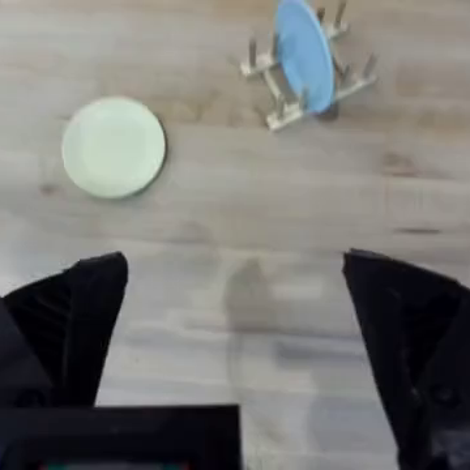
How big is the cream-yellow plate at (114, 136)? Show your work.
Real size ≈ 11.5 cm
Opposite edges: (63, 147), (165, 147)
Size in pixels = 165 - 63 = 102 px
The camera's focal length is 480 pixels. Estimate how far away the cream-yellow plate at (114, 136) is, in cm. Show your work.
Distance = focal length · real size / size in pixels = 480 · 11.5 / 102 = 54.1 cm
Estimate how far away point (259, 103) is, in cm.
53.2
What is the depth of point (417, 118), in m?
0.52
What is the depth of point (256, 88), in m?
0.53
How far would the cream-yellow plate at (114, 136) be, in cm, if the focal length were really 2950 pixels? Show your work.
Distance = focal length · real size / size in pixels = 2950 · 11.5 / 102 = 332.6 cm
